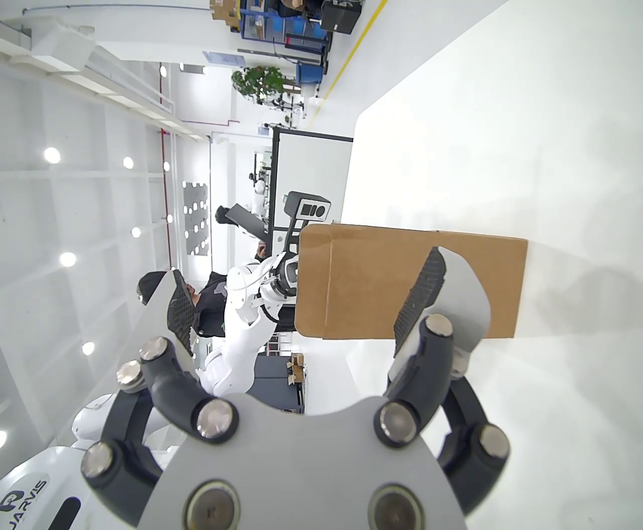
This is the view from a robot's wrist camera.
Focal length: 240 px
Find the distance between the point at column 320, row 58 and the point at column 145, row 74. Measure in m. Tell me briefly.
3.84 m or so.
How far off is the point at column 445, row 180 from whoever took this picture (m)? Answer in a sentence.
I'd say 0.28 m.
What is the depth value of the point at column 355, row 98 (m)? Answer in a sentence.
I'd estimate 2.74 m.
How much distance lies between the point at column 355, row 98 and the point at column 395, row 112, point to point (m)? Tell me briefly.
2.83 m
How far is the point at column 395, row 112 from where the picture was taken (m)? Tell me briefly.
0.42 m, roughly.
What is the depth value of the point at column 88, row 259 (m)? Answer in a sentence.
I'd say 4.36 m.
